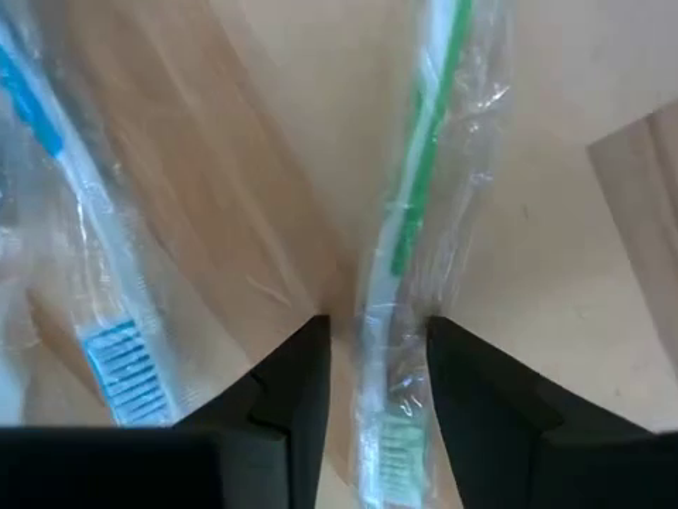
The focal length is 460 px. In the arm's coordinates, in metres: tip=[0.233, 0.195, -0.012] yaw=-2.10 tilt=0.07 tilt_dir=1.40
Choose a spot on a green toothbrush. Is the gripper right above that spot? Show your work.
Green toothbrush: pixel (394, 424)
Going straight down, the gripper lands at: (378, 332)
Gap right in the image ≈ 0.005 m
Gap up in the image ≈ -0.027 m
Image right, in the arm's axes = (cos(yaw), sin(yaw)) = (cos(-2.10), sin(-2.10)) = (-0.505, -0.863)
Image up, in the arm's axes = (-sin(yaw), cos(yaw)) = (0.863, -0.505)
Move = gap right · image right + gap up · image up = 0.005 · (-0.505, -0.863) + (-0.027) · (0.863, -0.505) = (-0.026, 0.009) m
Goal = tip + move = (0.233, 0.195) + (-0.026, 0.009) = (0.207, 0.204) m
Length of the move = √((-0.026)² + 0.009²) = 0.028 m
Lined up (within 0.02 m)? 0.028 ≥ 0.02, so no
